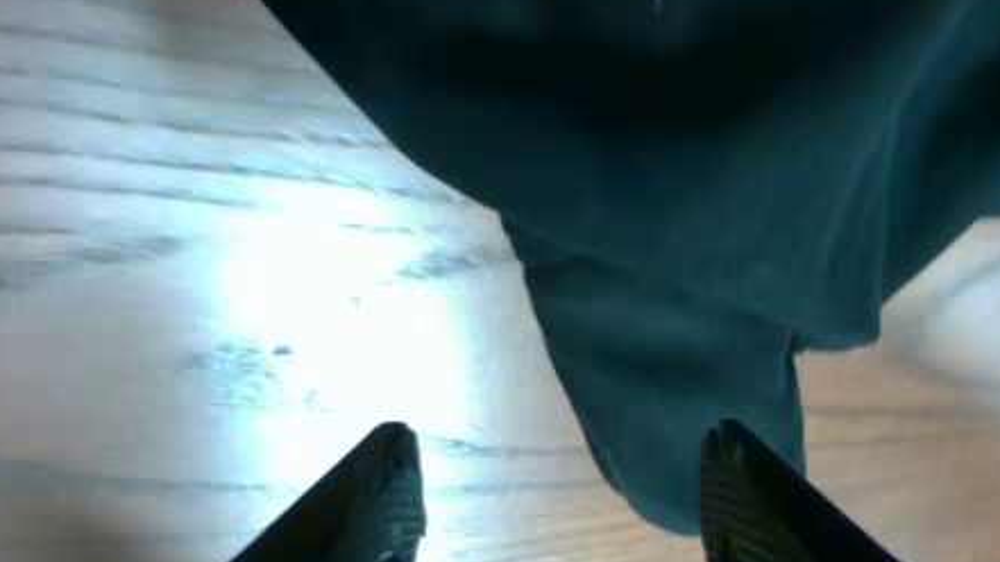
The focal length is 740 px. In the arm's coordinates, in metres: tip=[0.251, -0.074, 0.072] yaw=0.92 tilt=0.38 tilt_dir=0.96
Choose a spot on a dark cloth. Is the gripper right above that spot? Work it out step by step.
Dark cloth: at (769, 28)
Where the gripper would land: (420, 200)
Error right in the picture: about 0.069 m
Error up in the picture: about 0.039 m
Picture right, in the arm's axes = (cos(yaw), sin(yaw)) = (cos(0.92), sin(0.92)) = (0.606, 0.796)
Picture up, in the arm's axes = (-sin(yaw), cos(yaw)) = (-0.796, 0.606)
Move = error right * picture right + error up * picture up = 0.069 * (0.606, 0.796) + 0.039 * (-0.796, 0.606) = (0.011, 0.079) m
New position = tip + move = (0.251, -0.074) + (0.011, 0.079) = (0.262, 0.005) m
Length of the move = sqrt(0.011^2 + 0.079^2) = 0.080 m
Lined up (within 0.02 m)? 0.080 >= 0.02, so no
